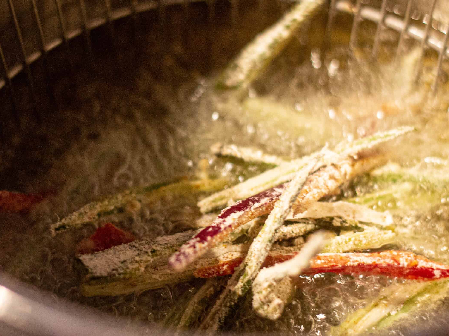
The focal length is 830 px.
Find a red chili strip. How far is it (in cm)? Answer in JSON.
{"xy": [265, 206], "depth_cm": 26.5}
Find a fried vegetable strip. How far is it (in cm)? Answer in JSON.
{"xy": [154, 261], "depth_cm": 26.1}
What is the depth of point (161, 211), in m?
0.288
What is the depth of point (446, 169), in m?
0.293
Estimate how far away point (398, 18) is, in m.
0.351
